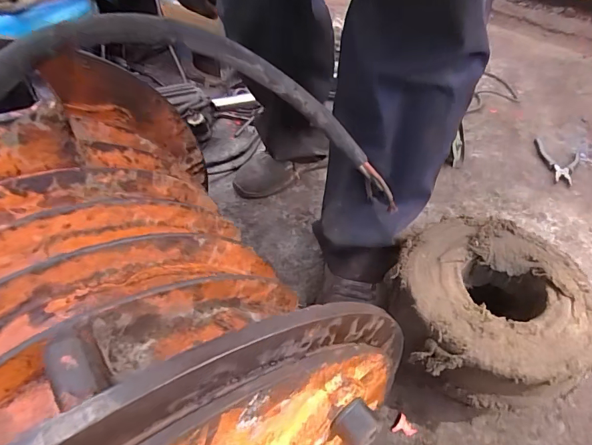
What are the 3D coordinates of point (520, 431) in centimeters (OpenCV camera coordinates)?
(29.7, 27.6, 48.7)

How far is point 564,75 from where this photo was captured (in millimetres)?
1348

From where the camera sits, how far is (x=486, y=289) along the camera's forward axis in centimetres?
55.2

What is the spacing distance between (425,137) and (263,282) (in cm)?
29.5

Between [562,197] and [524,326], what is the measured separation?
0.567 m

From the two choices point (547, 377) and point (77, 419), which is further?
point (547, 377)

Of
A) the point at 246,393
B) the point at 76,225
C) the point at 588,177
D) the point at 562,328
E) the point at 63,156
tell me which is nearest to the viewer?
the point at 246,393

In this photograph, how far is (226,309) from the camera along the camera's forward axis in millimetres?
261

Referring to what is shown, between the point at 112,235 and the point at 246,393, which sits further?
the point at 112,235

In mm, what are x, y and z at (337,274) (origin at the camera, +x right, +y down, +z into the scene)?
(67, 79, 602)

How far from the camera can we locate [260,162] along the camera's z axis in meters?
0.853

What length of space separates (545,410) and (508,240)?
9.34 inches

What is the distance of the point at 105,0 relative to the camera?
1.016 metres

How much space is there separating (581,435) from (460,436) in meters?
0.168

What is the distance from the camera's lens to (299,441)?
0.726 ft

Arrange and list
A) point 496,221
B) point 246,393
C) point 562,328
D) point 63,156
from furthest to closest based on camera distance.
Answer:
point 496,221
point 562,328
point 63,156
point 246,393

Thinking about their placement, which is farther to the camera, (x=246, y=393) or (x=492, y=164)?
(x=492, y=164)

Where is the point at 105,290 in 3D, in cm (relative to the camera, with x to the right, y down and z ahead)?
(-11.1, 4.1, 24.6)

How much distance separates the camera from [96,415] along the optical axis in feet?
0.442

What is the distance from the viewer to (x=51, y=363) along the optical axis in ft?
0.531

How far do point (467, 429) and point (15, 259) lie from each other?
520 millimetres

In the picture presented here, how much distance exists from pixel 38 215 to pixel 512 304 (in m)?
0.529

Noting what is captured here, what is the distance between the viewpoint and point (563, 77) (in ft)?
4.412
